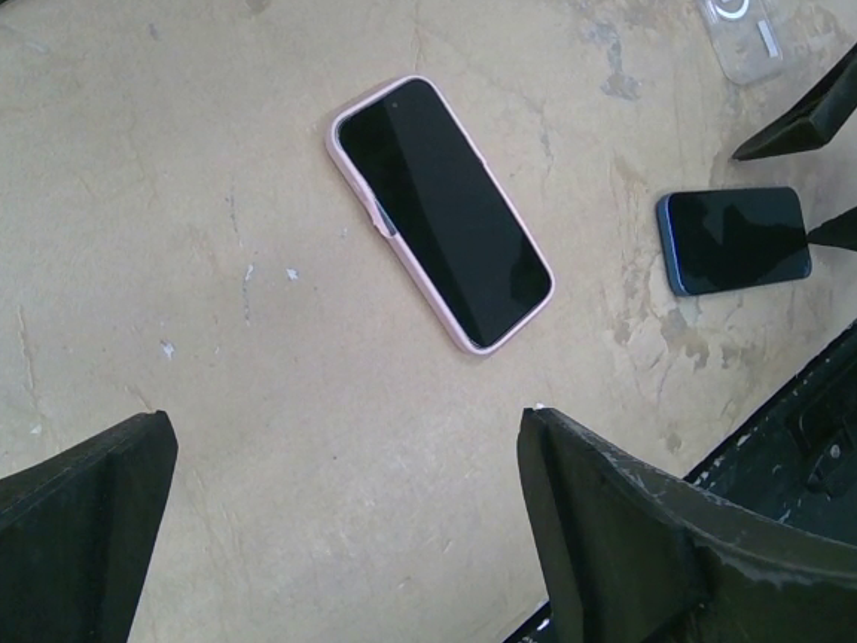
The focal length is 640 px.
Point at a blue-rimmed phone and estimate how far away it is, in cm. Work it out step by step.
Pixel: (732, 241)
Opposite edges: (725, 189), (741, 287)
Apparent size = √((741 - 725)² + (287 - 189)²) = 99 px
Actual size ≈ 7.0 cm
Distance = focal length × actual size / apparent size = 640 × 7.0 / 99 = 45.3 cm
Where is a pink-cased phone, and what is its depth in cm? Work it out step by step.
Pixel: (442, 213)
Opposite edges: (367, 97), (517, 332)
Apparent size = √((517 - 367)² + (332 - 97)²) = 279 px
Actual size ≈ 15.3 cm
Distance = focal length × actual size / apparent size = 640 × 15.3 / 279 = 35.1 cm
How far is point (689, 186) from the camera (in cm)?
44.7
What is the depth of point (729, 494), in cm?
42.2
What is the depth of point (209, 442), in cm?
30.0
